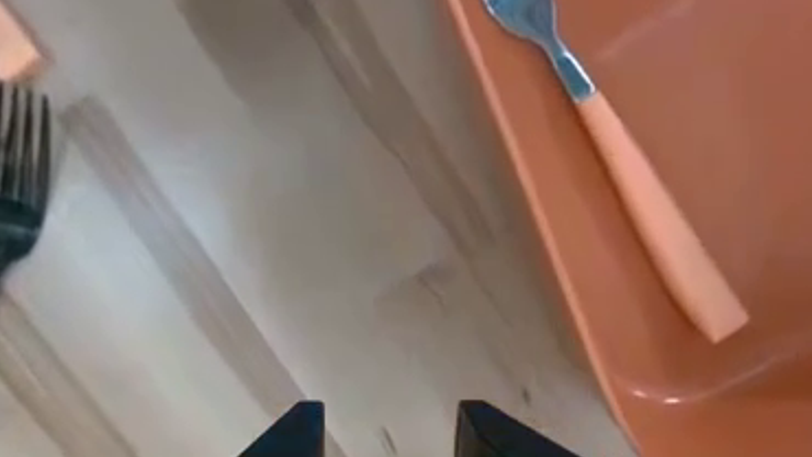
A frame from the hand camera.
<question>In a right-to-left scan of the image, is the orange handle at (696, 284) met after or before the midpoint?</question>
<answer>before</answer>
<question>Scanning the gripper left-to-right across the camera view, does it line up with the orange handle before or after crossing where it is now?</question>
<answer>after</answer>
